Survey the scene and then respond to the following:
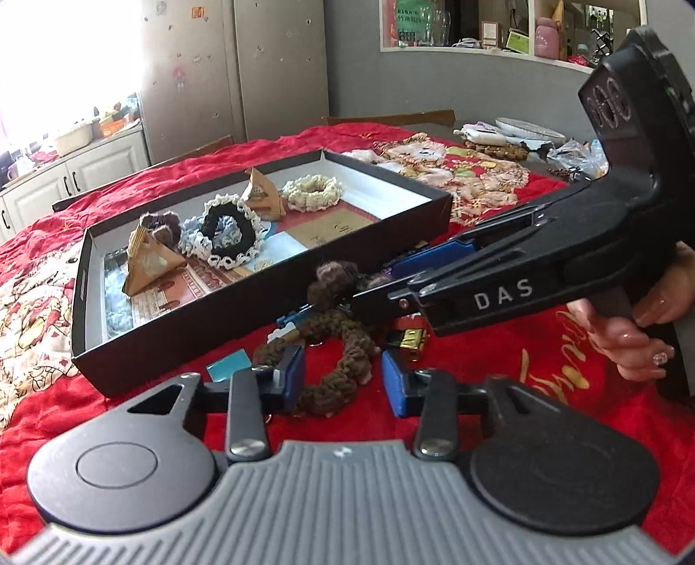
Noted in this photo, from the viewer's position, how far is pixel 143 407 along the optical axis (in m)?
0.069

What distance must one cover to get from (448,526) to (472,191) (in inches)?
15.96

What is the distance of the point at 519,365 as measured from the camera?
0.549 feet

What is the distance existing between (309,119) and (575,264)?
162.0 cm

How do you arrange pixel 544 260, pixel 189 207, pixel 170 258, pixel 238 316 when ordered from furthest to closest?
pixel 189 207, pixel 170 258, pixel 238 316, pixel 544 260

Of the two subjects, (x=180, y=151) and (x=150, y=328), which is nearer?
(x=150, y=328)

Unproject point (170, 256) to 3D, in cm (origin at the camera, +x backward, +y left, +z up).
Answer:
(-24.0, 14.4, 1.7)

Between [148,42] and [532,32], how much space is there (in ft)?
4.531

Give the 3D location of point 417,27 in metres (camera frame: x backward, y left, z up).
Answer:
(-1.008, -0.299, 1.015)

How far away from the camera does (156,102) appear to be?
1022mm

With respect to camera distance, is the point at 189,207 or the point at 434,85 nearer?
the point at 189,207

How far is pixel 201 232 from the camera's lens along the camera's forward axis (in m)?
0.263

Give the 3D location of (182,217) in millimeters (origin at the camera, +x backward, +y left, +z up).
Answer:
(-328, 182, 67)

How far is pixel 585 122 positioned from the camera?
64.5 centimetres

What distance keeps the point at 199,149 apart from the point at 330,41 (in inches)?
47.44

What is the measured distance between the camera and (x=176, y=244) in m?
0.276

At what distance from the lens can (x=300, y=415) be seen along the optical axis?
5.97 inches

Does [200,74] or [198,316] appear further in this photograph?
[200,74]

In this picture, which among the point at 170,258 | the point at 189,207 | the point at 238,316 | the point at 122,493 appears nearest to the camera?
the point at 122,493

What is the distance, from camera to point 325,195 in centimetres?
32.9

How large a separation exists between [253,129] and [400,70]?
71.1 centimetres

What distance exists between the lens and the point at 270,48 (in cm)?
118.2

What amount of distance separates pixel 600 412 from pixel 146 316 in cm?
31.0
